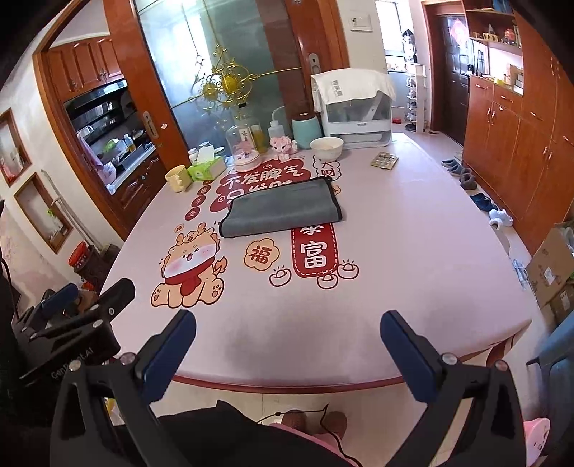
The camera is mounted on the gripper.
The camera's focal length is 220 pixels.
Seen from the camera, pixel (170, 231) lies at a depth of 626 millimetres.
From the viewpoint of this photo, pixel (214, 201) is 678 millimetres away.
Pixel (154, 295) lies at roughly 462 millimetres from the camera.
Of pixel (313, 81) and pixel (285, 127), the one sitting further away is pixel (285, 127).
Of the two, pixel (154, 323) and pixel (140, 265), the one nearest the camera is pixel (154, 323).
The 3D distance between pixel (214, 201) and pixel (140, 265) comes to 314 millimetres.
